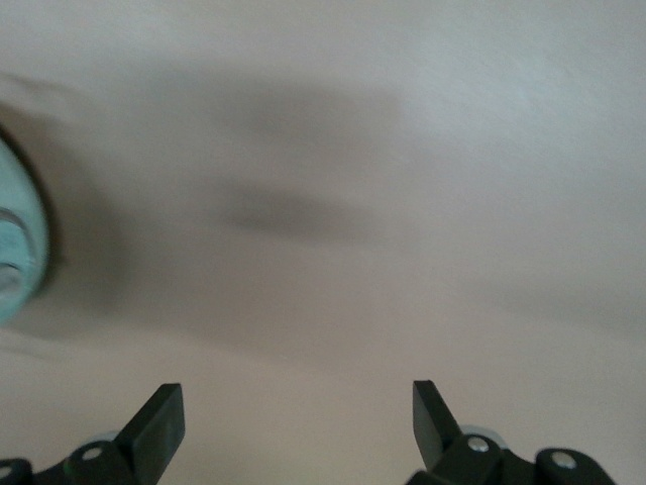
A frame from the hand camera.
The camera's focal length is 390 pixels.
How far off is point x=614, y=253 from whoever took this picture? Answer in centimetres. 33.2 centimetres
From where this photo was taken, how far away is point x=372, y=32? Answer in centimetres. 29.9 centimetres
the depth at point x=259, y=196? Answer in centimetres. 35.9 centimetres
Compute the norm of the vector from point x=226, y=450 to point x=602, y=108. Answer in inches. 20.6 inches
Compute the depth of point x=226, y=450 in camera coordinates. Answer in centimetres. 48.2 centimetres
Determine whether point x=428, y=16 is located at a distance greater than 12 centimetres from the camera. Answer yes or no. Yes
